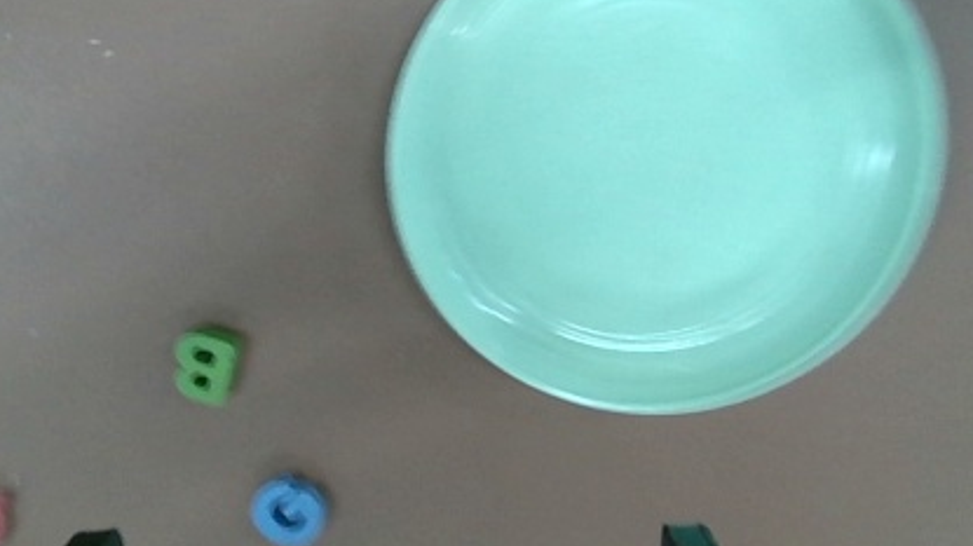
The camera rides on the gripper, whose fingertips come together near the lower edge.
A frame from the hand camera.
Which way, and how far, should the hand shift sideways to be centered on the green plate at pixel (669, 144) in centimeters? No need to be exact.
Answer:
From here, 10 centimetres right.
Camera distance of the green plate at pixel (669, 144) in centimeters? No need to be exact.
Answer:
35 centimetres from the camera.
How far do you have to raise or lower the gripper, in its own frame, to point straight at the green plate at pixel (669, 144) in centimeters? No need to be exact.
Answer:
Offset is 6 centimetres up.
